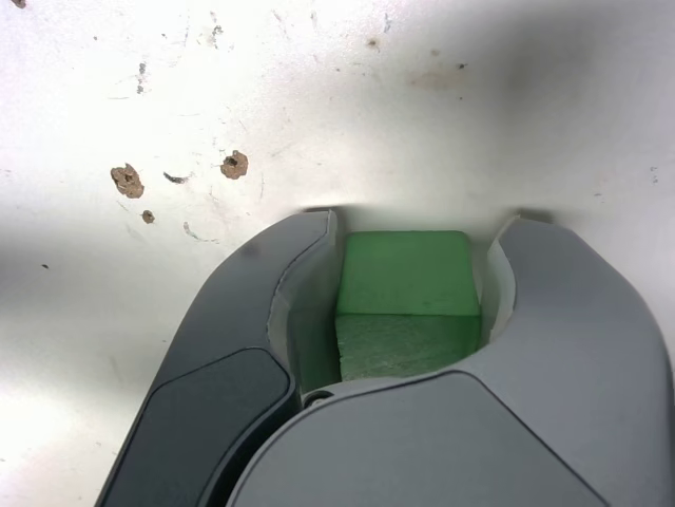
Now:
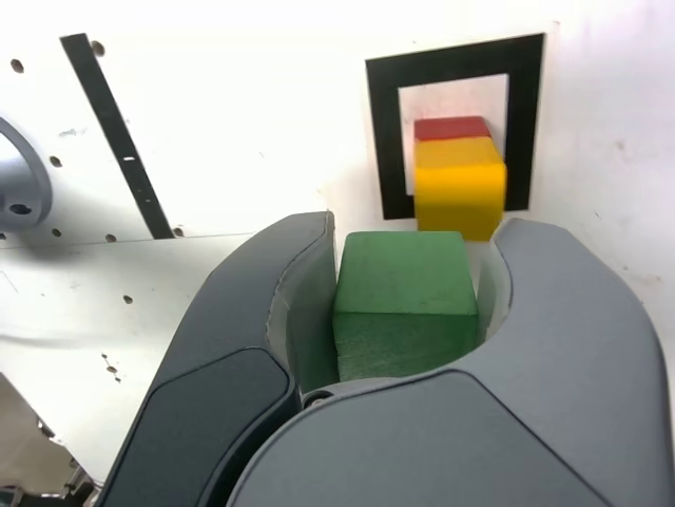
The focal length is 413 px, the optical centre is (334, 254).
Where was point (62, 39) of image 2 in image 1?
out of view
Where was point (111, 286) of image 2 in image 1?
out of view
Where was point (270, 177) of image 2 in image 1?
out of view
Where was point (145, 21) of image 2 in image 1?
out of view
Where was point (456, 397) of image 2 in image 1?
on the gripper
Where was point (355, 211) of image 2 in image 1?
out of view
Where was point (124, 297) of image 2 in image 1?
out of view
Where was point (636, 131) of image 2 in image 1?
out of view
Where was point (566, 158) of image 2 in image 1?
out of view
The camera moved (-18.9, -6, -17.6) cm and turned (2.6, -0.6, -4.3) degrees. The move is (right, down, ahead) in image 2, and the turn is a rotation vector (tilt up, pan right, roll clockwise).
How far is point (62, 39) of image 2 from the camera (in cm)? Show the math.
In image 1: out of view, so can't triangulate
Depth by eye: about 25.9 cm
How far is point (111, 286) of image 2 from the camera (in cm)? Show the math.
In image 1: out of view, so can't triangulate
Depth by eye: about 37.5 cm
